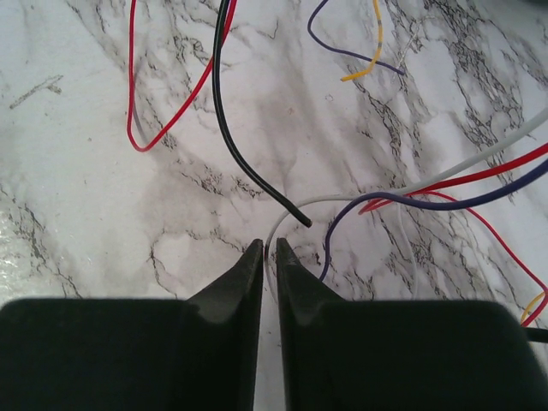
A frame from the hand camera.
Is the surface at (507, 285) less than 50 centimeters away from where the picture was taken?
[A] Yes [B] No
[A] Yes
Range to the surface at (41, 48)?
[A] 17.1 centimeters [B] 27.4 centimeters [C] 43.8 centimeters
[A] 17.1 centimeters
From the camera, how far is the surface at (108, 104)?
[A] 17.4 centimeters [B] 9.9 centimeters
[A] 17.4 centimeters
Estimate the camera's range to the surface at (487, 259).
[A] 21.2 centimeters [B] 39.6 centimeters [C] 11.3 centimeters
[A] 21.2 centimeters
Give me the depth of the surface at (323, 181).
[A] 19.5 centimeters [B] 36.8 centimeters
[A] 19.5 centimeters
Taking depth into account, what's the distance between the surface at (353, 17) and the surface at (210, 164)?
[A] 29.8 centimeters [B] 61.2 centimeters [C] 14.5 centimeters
[C] 14.5 centimeters
